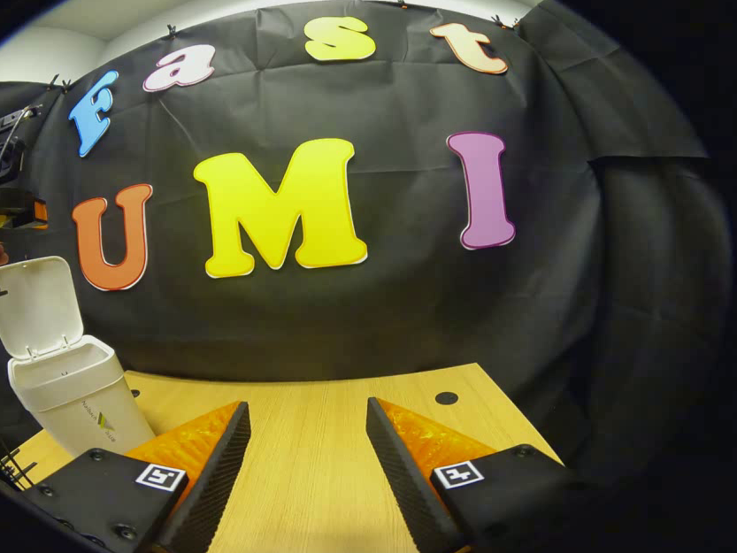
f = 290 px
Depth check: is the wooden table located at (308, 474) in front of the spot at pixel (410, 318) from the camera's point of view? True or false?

True

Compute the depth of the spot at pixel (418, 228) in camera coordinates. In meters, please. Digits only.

0.606

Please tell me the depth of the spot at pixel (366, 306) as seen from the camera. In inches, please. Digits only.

25.2

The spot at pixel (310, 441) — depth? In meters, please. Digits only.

0.468

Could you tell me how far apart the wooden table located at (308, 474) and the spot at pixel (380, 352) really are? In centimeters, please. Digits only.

38.4

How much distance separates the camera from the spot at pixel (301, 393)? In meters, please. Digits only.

0.650

